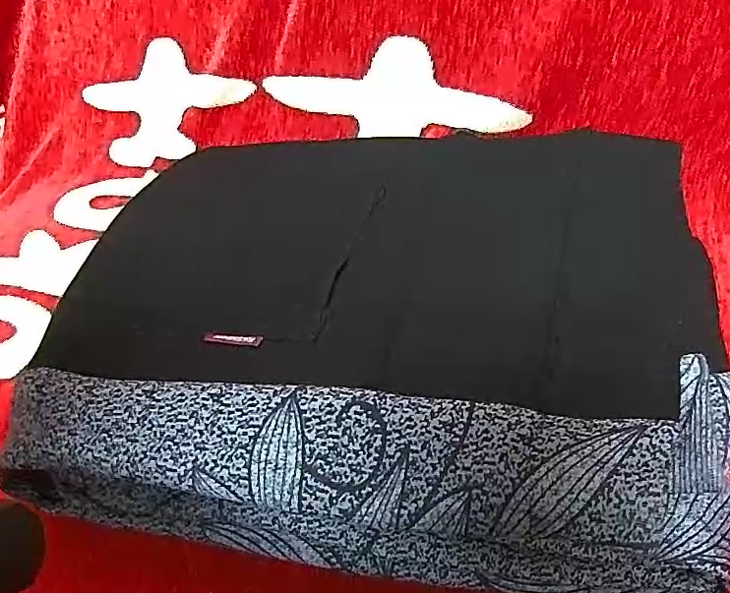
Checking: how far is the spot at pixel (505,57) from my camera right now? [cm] About 34.8 cm.
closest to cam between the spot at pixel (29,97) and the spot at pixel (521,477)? The spot at pixel (521,477).
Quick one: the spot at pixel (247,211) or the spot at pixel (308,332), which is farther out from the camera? The spot at pixel (247,211).
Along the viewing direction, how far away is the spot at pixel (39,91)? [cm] About 48.1 cm.
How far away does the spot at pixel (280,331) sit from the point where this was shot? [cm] About 20.5 cm.
